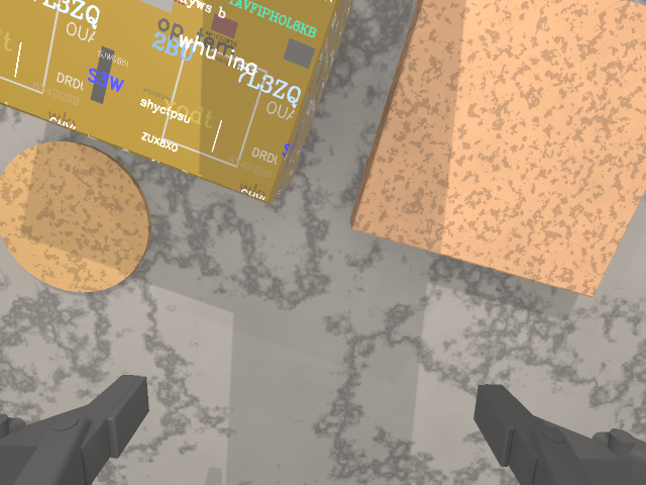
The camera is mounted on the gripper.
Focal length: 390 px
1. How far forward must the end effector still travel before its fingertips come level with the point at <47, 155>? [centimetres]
Approximately 12.6 cm.
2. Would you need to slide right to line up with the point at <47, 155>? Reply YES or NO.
NO
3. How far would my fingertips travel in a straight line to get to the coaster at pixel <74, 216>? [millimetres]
Around 191 mm to the coaster at pixel <74, 216>.
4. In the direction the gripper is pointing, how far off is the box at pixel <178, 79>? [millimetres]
Something like 39 mm.
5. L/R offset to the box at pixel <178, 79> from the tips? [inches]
About 1.7 in to the left.
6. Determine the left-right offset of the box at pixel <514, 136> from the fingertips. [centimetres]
Something like 9.7 cm to the right.
